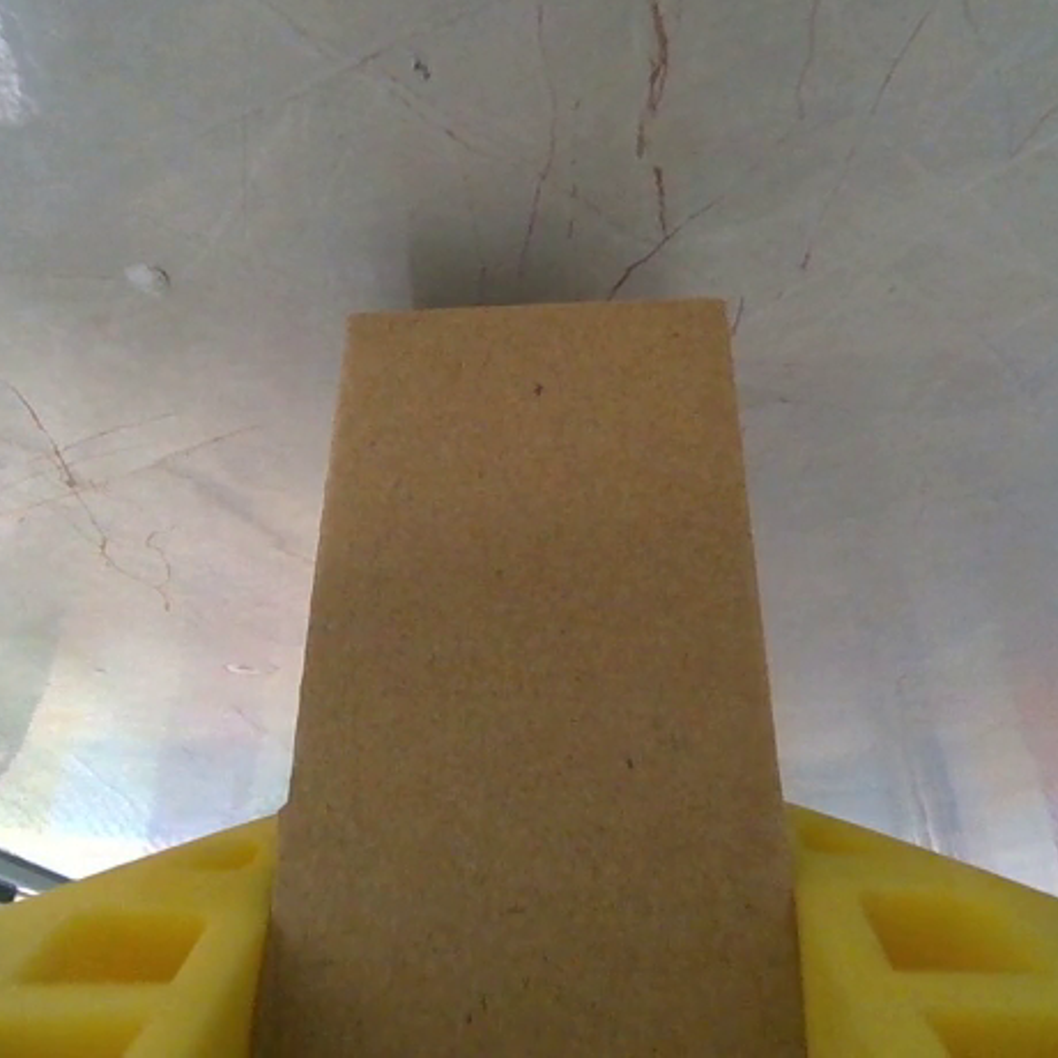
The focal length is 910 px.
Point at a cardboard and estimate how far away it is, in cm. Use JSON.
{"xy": [537, 856], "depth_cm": 6.9}
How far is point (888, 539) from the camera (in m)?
0.167
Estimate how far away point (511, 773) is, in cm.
7.2
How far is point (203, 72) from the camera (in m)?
0.084
